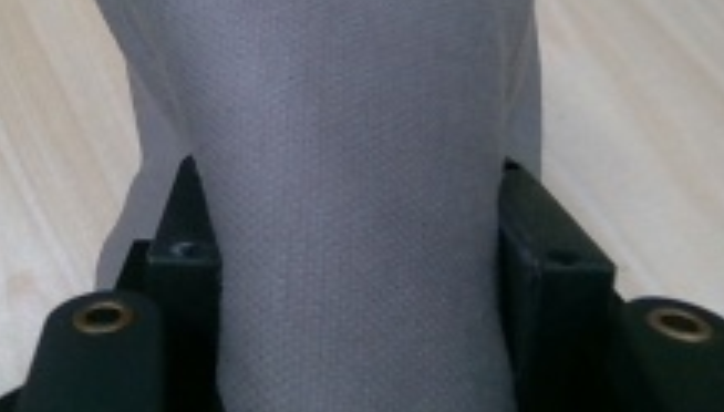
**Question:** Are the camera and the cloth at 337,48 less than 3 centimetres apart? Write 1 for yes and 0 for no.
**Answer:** 0

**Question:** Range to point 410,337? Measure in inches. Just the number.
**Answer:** 3.1

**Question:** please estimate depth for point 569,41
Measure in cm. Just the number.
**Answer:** 24.5

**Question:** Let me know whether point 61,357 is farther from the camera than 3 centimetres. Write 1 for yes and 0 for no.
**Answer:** 1

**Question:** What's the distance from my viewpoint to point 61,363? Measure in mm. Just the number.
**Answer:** 62

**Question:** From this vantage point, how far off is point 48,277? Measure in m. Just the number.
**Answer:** 0.205

